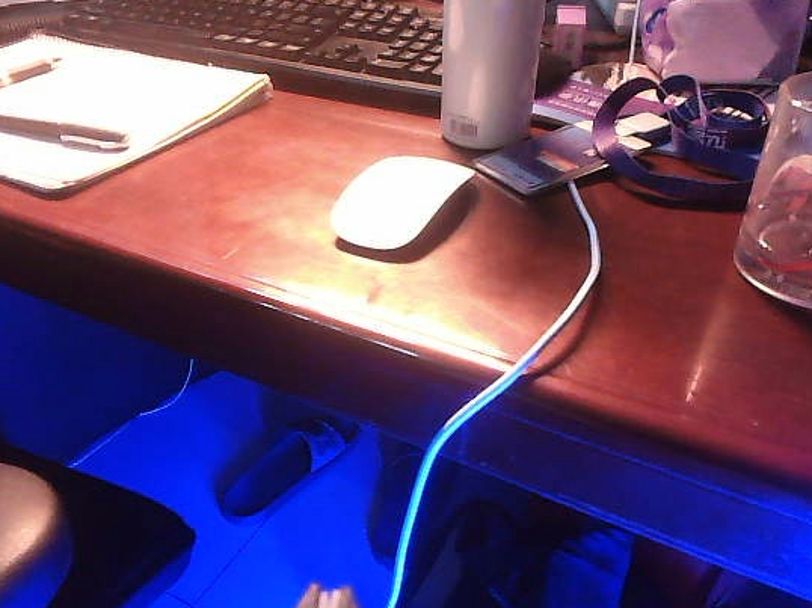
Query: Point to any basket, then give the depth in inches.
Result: I can't find the basket in this picture.
Query: Where in the image do you see any cup, and how far from the camera (in inches)?
Result: (809,187), 11.7 inches
